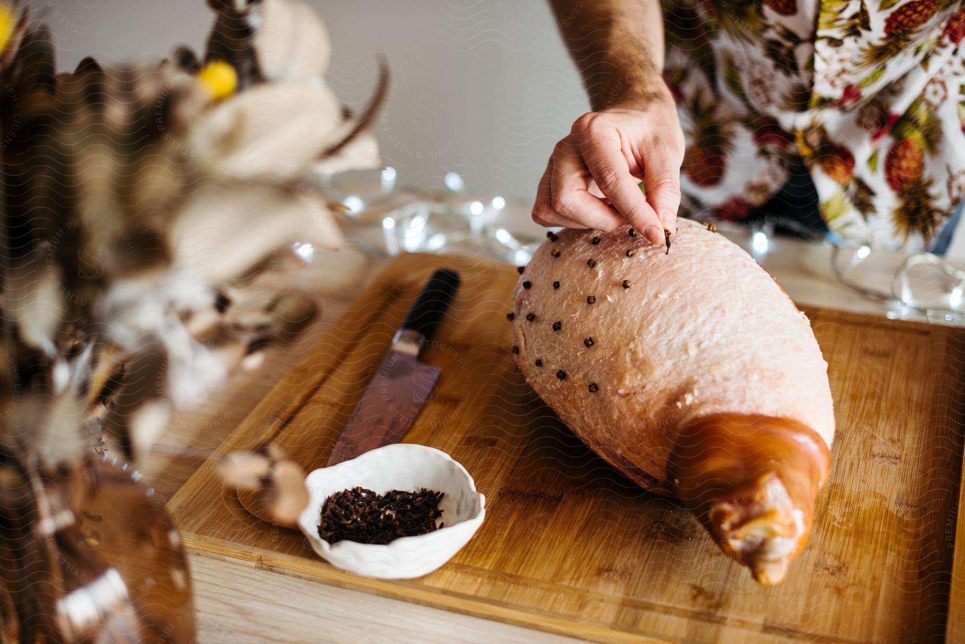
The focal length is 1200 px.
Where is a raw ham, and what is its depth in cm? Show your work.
Location: (685, 379)
Edges: (552, 235), (813, 516)
Span in pixels = sqrt((813 - 552)^2 + (516 - 235)^2) = 384 px
Actual span ≈ 26.6 cm
Distance = focal length * actual span / span in pixels = 1200 * 26.6 / 384 = 83.1 cm
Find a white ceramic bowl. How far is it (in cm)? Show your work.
Location: (385, 480)
Edges: (298, 520), (483, 501)
Span in pixels = sqrt((483 - 298)^2 + (520 - 501)^2) = 186 px
Actual span ≈ 13.2 cm
Distance = focal length * actual span / span in pixels = 1200 * 13.2 / 186 = 85.2 cm
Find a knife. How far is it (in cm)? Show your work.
Location: (400, 377)
Edges: (347, 459), (453, 271)
Span in pixels = sqrt((453 - 347)^2 + (459 - 271)^2) = 216 px
Actual span ≈ 18.1 cm
Distance = focal length * actual span / span in pixels = 1200 * 18.1 / 216 = 100.6 cm
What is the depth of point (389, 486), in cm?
87.5
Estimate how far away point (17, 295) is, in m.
0.800
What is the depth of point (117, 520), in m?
0.817
